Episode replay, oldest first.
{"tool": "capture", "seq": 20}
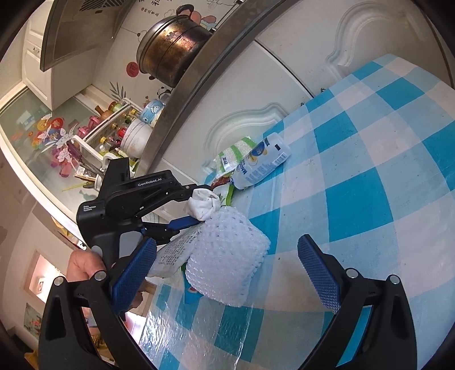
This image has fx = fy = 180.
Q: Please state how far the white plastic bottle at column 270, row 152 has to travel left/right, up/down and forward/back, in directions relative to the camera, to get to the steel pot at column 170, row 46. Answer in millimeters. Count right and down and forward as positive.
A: [-229, -374, 154]
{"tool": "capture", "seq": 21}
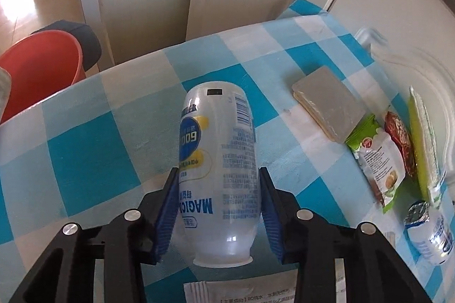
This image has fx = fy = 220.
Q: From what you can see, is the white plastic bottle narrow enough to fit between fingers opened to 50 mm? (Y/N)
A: Y
